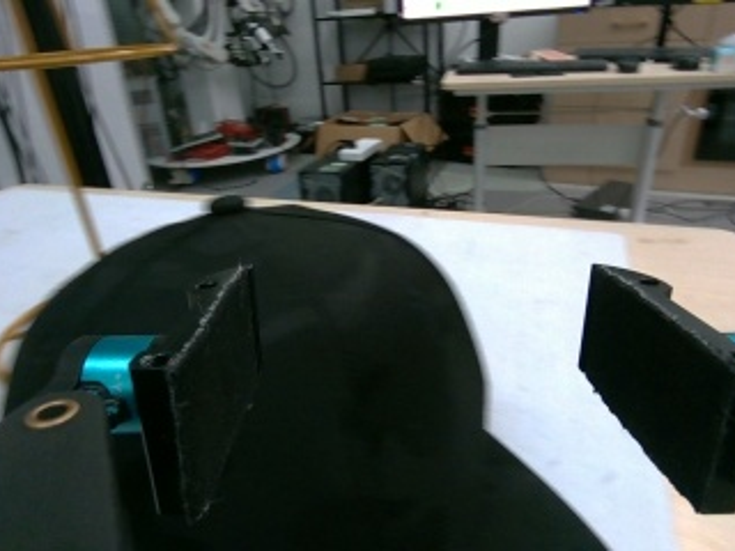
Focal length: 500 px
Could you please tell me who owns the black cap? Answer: I'm sorry, the photo can't tell me that.
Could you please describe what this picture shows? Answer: A gripper with two black-padded jaws is held over a black cap on a white-covered table, with a cluttered workspace of desks, shelves and equipment behind it.
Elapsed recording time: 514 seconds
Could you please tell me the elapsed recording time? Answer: 514 seconds.
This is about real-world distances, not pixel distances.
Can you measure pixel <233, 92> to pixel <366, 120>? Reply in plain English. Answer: ~0.88 m
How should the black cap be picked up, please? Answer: Gently pinch its brim, please, without crushing the crown.
